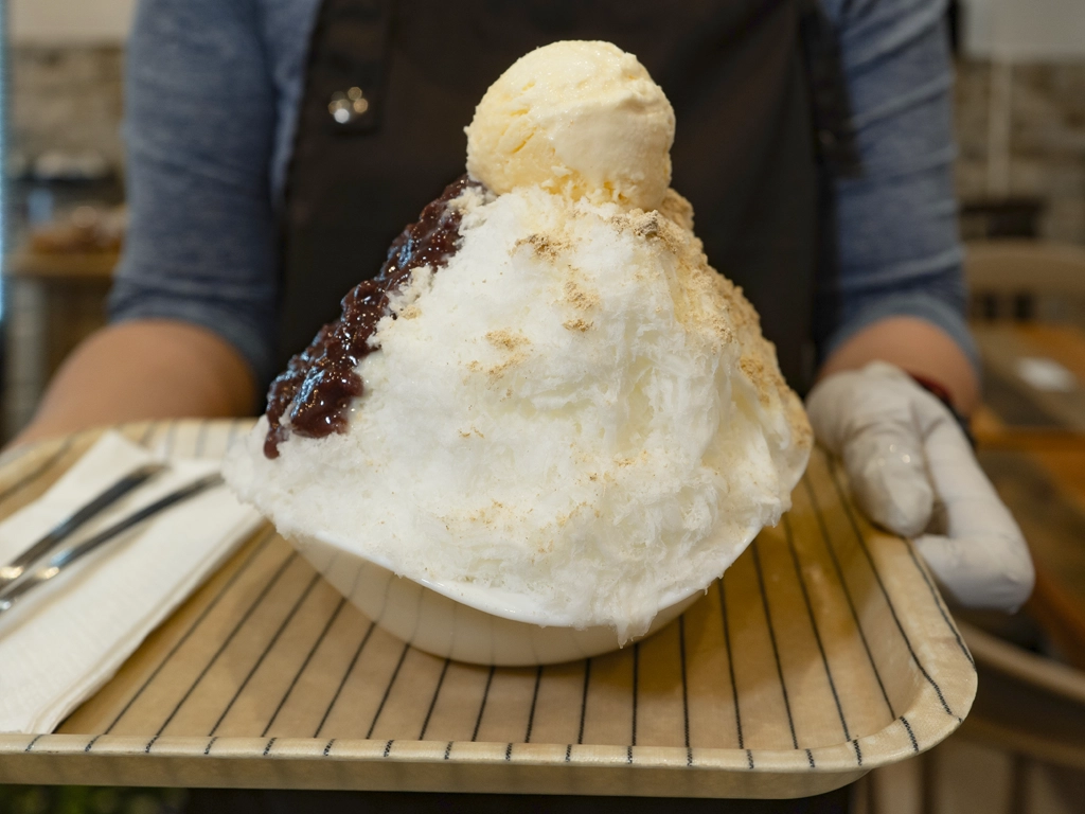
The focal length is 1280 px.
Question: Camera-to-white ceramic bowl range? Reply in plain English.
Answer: The picture puts the white ceramic bowl at a depth of 40.1 cm.

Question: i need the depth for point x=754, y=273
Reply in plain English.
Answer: Point x=754, y=273 lies at roughly 64.0 cm from the camera.

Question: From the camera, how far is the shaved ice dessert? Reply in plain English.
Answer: The shaved ice dessert lies at roughly 39.3 cm from the camera.

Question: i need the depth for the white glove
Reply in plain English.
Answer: From where the picture was taken, the white glove is about 46.6 cm away.

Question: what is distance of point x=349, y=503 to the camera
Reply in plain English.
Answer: Seen from the camera, point x=349, y=503 lies at a depth of 40.7 cm.

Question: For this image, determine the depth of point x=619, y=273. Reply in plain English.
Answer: Point x=619, y=273 lies at roughly 39.5 cm from the camera.

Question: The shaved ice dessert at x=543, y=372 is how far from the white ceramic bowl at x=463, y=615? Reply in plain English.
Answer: The Euclidean distance from the white ceramic bowl at x=463, y=615 to the shaved ice dessert at x=543, y=372 measures 8.0 cm.

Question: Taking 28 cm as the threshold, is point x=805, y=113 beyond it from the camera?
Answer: yes

